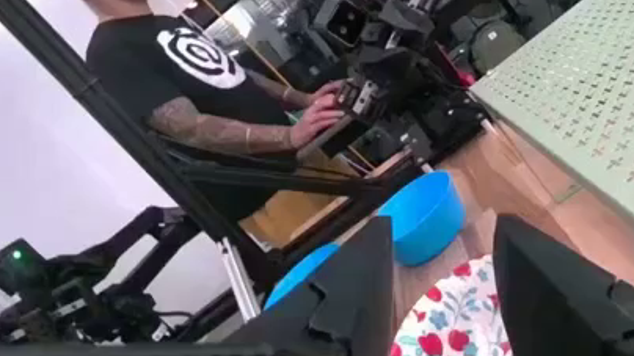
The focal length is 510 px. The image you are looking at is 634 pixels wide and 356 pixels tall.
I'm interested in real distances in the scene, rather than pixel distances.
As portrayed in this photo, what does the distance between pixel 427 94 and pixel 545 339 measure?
690 mm

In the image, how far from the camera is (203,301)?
1054 mm

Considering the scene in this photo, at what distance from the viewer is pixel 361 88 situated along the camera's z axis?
0.587m

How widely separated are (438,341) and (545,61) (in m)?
0.218

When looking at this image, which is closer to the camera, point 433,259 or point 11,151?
point 433,259

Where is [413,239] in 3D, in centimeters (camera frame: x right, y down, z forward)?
(10.3, 6.4, 53.1)

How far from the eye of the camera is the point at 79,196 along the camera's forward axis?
1.894m

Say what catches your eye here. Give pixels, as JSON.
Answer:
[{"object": "person", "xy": [187, 69]}]

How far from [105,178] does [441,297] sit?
1.750 m

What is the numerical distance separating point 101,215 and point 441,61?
61.20 inches

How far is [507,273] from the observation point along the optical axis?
8.8 cm

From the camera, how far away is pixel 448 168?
2.284 feet

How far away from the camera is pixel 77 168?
1.883 meters

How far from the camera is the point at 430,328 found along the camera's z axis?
0.371 meters

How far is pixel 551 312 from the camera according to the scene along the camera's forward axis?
7.0 centimetres

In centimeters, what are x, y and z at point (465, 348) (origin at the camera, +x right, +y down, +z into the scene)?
(10.8, 12.4, 36.3)

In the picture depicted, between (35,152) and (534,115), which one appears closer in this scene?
(534,115)

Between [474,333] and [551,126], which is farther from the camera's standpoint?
[474,333]
